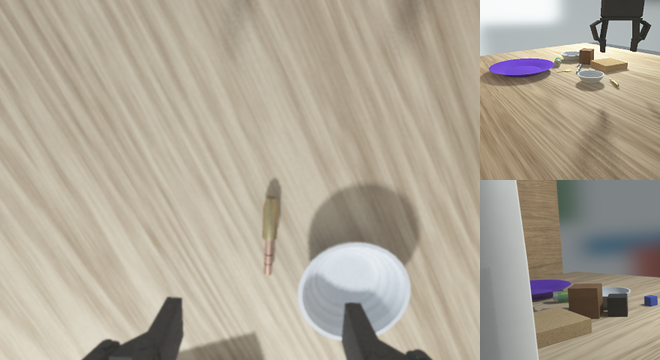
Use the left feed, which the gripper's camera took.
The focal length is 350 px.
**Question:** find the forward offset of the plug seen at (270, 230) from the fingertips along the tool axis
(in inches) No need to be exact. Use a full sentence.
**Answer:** Depth-wise, along the approach, the plug seen at (270, 230) lies in front of the fingers by 3 in.

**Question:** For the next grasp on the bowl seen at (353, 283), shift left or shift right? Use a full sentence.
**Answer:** In the photo, the bowl seen at (353, 283) is found to the right of the gripper.

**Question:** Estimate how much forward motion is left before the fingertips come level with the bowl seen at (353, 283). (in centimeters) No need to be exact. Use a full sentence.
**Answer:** Measured along the approach axis, the fingertips are short of the bowl seen at (353, 283) by 9 cm.

